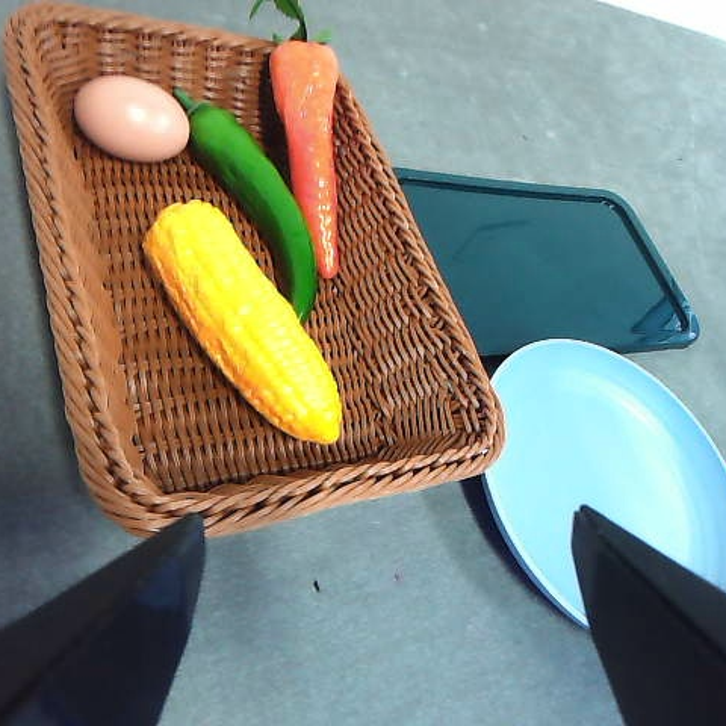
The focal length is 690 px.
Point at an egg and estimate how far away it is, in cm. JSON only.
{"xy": [129, 117], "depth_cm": 37.0}
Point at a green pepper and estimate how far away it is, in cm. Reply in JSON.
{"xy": [254, 188], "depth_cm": 39.5}
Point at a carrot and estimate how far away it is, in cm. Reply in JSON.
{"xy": [313, 145], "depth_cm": 40.7}
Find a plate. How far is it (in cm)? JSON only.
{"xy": [623, 469], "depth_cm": 46.1}
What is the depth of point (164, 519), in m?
0.246
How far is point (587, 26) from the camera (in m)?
0.845
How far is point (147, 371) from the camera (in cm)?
33.4
